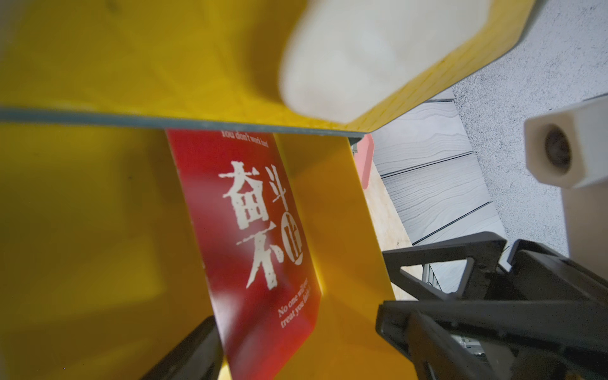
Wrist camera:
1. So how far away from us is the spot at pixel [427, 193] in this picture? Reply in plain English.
In this image, the depth of the spot at pixel [427, 193] is roughly 58.7 cm.
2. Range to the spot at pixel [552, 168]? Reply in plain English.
In camera coordinates, the spot at pixel [552, 168] has a depth of 10.1 cm.
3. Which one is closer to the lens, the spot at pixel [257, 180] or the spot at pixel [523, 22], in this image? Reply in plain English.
Weighing the spot at pixel [257, 180] against the spot at pixel [523, 22] for camera distance, the nearer is the spot at pixel [523, 22].
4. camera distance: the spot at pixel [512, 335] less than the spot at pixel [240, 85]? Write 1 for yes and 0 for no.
0
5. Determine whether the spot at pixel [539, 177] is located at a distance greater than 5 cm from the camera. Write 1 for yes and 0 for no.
1
